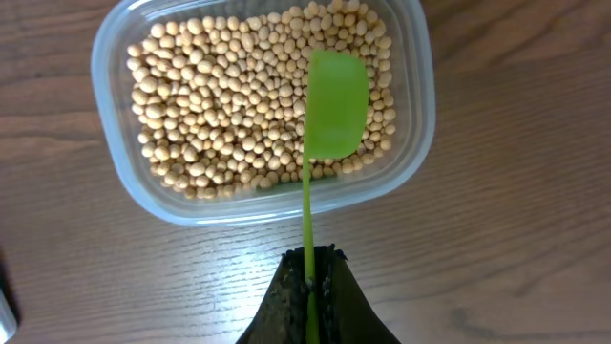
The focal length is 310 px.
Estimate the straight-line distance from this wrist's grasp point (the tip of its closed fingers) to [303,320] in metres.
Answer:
0.032

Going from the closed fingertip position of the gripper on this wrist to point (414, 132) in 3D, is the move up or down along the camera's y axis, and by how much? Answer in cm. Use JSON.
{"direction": "up", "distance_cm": 5.4}

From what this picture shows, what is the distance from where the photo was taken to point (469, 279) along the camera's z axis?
24.2 centimetres

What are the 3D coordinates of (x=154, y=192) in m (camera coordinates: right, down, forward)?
(-0.076, 0.011, 0.157)

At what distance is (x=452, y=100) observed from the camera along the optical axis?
0.219 meters

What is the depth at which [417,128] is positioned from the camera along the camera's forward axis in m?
0.152

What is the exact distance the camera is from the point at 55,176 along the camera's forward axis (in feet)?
0.742

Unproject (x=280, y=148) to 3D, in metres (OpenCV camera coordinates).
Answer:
(-0.013, -0.012, 0.175)

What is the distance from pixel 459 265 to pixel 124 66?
261 mm

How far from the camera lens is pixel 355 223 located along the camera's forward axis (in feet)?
0.767

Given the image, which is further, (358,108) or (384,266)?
(384,266)

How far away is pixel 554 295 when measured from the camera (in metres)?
0.245

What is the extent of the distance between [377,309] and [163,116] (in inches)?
8.25

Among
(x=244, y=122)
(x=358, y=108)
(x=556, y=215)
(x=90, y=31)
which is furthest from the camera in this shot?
(x=556, y=215)

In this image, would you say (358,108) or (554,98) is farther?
(554,98)

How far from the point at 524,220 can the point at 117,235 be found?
310mm

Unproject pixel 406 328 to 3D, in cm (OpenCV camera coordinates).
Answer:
(8.4, 12.8, 24.9)

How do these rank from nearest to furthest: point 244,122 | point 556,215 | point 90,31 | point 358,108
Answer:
point 358,108 < point 244,122 < point 90,31 < point 556,215

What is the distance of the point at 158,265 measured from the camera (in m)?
0.238

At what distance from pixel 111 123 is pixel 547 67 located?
27.8 cm

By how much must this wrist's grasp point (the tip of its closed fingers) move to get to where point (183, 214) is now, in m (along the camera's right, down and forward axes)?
(-0.060, -0.012, 0.061)

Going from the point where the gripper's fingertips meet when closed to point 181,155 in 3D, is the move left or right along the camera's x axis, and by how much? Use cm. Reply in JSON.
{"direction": "left", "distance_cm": 6.6}

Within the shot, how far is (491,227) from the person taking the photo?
0.235 meters

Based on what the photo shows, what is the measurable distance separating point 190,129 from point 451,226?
19.8 cm

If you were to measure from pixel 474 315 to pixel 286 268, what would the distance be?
0.774 feet

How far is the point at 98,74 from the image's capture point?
0.144m

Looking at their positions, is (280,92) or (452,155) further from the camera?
(452,155)
